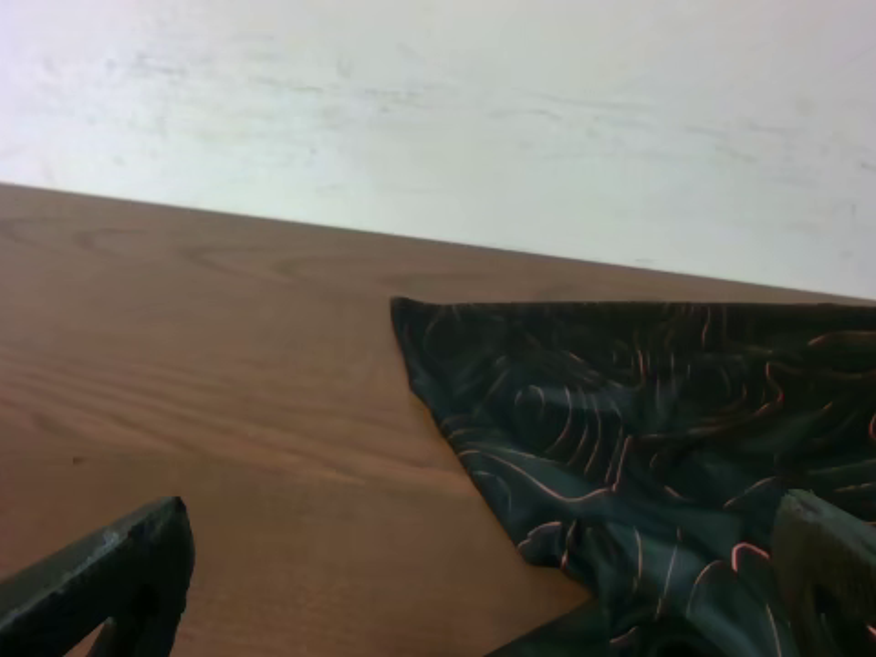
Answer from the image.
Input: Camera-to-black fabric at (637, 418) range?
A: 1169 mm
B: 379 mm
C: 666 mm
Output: B
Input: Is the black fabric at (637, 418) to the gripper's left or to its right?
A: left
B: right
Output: B
